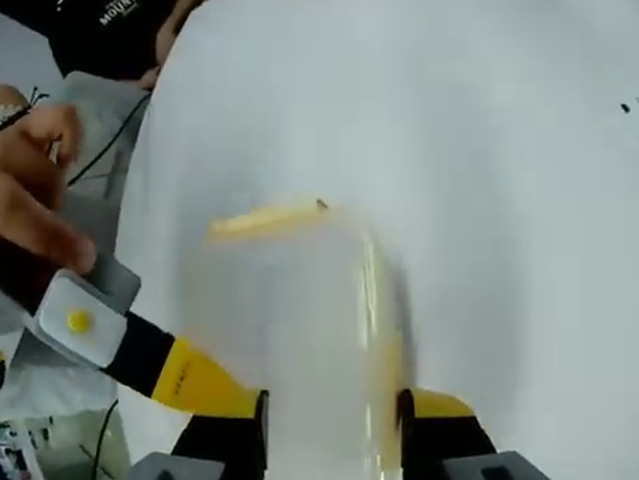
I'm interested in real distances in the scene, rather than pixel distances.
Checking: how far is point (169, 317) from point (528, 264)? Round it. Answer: Approx. 30 cm.
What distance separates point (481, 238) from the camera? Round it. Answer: Approx. 16 cm.
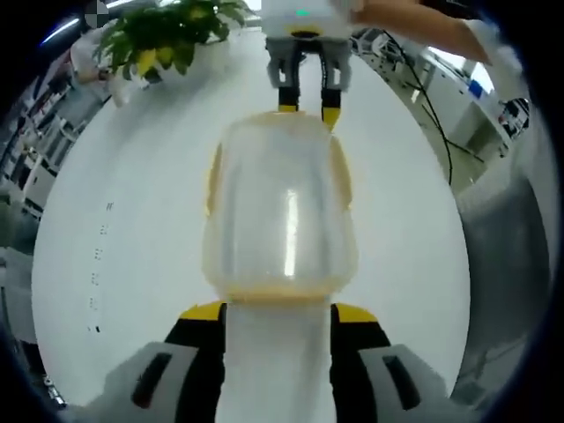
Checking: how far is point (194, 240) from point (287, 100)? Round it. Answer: Approx. 19 cm.
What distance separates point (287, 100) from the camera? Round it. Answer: Approx. 18 cm.
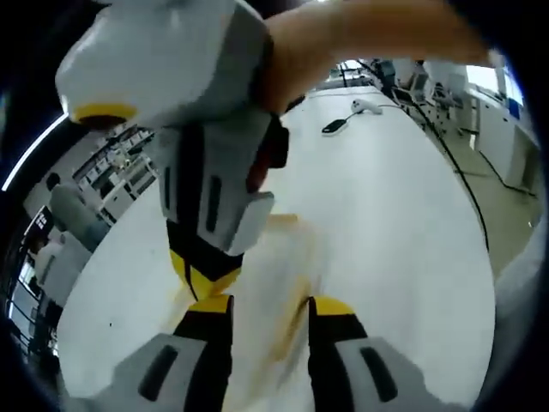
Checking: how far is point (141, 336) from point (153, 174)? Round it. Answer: Approx. 300 cm.
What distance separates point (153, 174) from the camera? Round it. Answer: Approx. 248 cm.
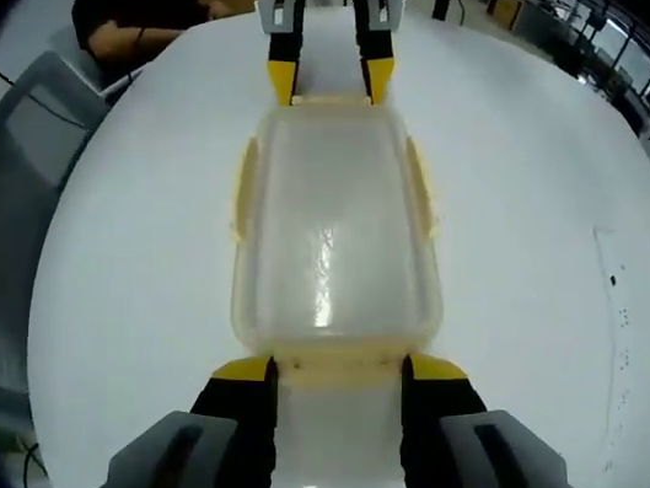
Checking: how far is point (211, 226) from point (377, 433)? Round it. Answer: Approx. 15 cm.
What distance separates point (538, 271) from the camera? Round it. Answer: Approx. 14 cm.
